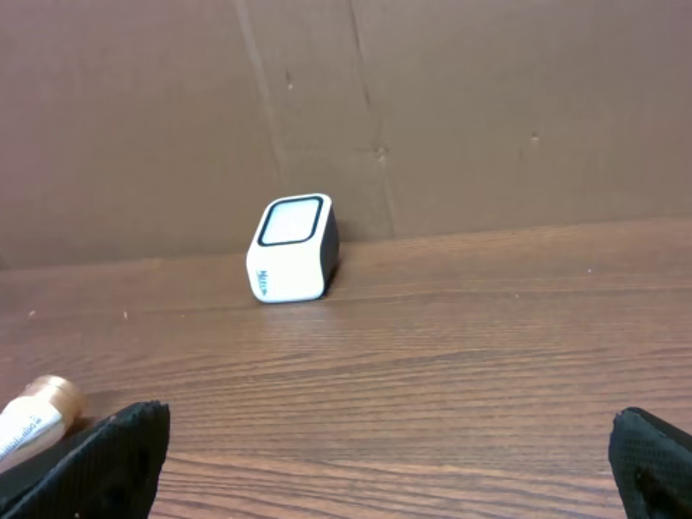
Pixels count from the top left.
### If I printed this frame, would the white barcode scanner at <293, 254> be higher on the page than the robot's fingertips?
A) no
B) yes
B

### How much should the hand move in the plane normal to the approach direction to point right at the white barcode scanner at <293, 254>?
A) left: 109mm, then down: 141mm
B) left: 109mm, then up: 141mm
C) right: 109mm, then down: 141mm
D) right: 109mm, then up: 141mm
A

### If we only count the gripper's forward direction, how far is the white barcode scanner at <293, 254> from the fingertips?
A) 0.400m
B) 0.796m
A

